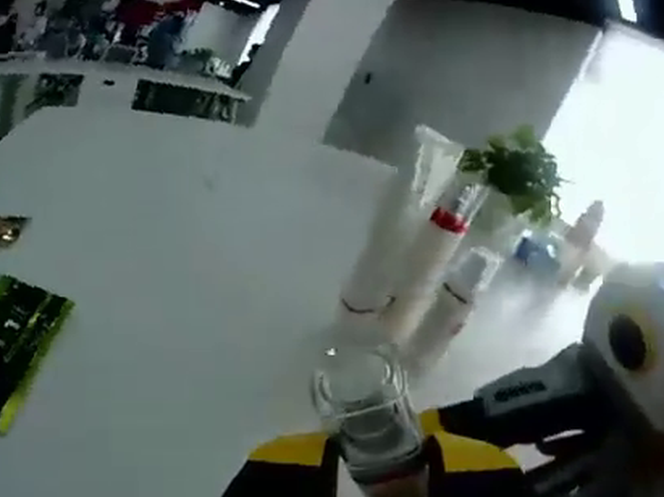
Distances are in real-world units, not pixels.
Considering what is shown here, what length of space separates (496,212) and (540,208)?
0.15 metres

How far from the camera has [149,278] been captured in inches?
10.85

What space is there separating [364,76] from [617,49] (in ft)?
7.86

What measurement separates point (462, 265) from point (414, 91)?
2.92m

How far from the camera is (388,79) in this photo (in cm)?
295.8

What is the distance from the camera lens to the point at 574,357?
0.14m

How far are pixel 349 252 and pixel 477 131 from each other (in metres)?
2.32

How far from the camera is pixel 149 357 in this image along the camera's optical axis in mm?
205

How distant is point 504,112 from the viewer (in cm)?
215.4

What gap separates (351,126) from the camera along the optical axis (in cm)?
329.8

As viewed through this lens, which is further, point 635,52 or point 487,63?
point 487,63

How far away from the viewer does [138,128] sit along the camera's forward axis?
2.178 feet

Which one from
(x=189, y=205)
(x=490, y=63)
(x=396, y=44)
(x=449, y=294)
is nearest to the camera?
(x=449, y=294)

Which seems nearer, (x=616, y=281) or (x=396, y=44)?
(x=616, y=281)

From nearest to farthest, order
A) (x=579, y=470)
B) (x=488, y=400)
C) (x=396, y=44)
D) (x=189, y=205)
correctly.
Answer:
(x=579, y=470) < (x=488, y=400) < (x=189, y=205) < (x=396, y=44)

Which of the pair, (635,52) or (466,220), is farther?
(635,52)

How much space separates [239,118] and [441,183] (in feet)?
9.01

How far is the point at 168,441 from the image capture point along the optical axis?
158 mm

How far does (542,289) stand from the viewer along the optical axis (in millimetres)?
659

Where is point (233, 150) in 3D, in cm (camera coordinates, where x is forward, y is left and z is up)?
(72.7, 22.5, 21.9)

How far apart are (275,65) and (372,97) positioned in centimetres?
114.6

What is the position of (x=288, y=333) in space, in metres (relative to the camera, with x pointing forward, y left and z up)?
(0.280, 0.038, -0.070)

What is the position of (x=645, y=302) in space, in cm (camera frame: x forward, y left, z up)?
(8.0, -10.8, -1.7)
